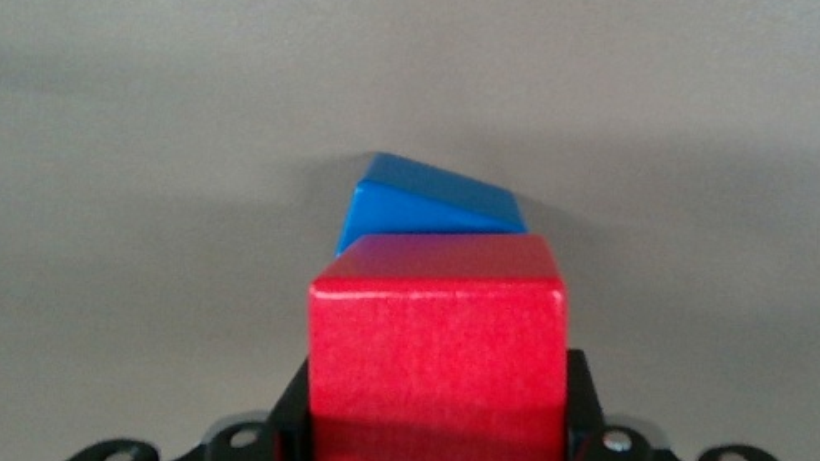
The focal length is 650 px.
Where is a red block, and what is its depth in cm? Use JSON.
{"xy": [436, 330], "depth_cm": 12.4}
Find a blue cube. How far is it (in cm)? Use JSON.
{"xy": [403, 197], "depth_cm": 17.9}
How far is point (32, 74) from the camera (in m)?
0.210
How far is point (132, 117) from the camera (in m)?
0.214
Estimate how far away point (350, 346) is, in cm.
12.4
